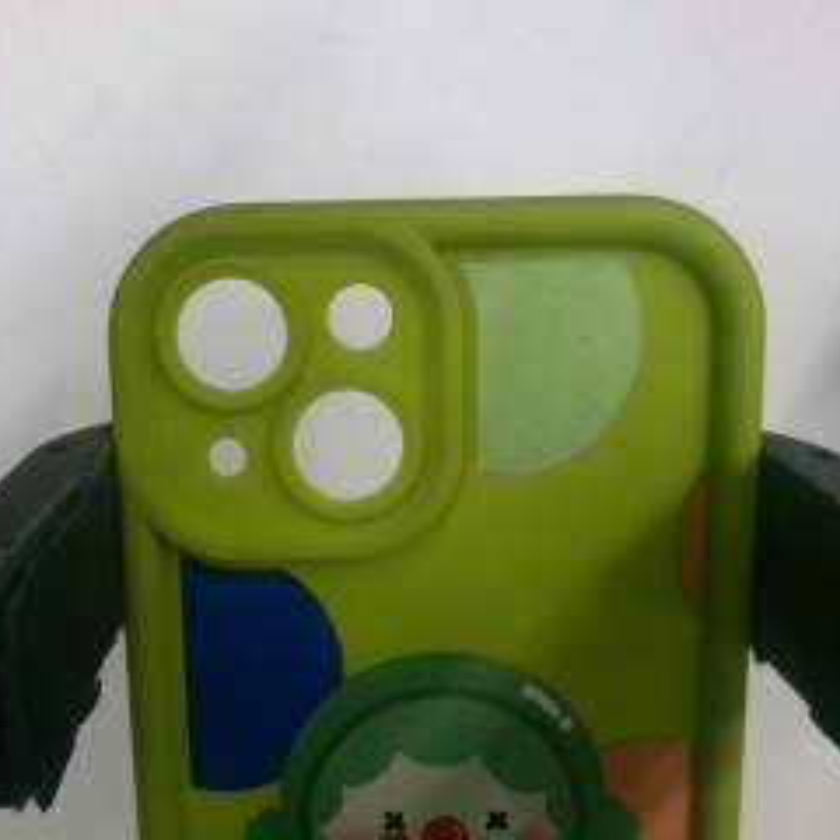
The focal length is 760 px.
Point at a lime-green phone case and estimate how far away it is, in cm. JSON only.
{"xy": [435, 383], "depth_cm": 7.8}
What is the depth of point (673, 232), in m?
0.076
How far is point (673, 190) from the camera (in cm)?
23.8
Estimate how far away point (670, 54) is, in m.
0.251
